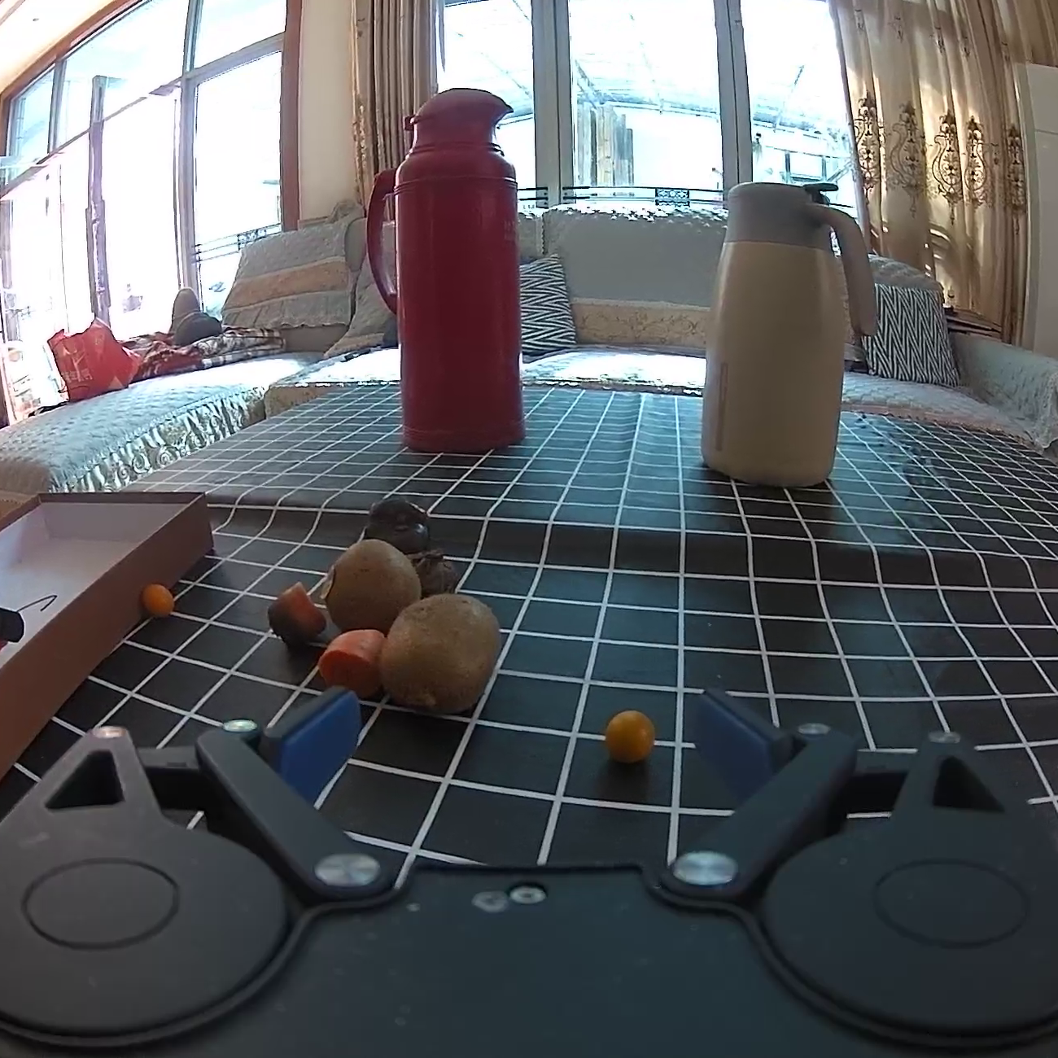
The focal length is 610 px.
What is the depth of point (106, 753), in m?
0.072
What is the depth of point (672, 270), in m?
1.838
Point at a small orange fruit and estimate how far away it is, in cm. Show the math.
Location: (629, 735)
Edges: (604, 737), (655, 737)
Size in pixels = 655 - 604 = 51 px
True size ≈ 2.1 cm
Distance = focal length × true size / size in pixels = 610 × 2.1 / 51 = 25.1 cm
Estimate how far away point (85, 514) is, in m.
0.427
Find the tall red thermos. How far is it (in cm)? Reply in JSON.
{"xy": [460, 314], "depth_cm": 55.8}
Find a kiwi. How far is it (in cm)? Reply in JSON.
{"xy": [439, 664], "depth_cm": 25.8}
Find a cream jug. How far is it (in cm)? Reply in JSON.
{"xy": [780, 334], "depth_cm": 44.7}
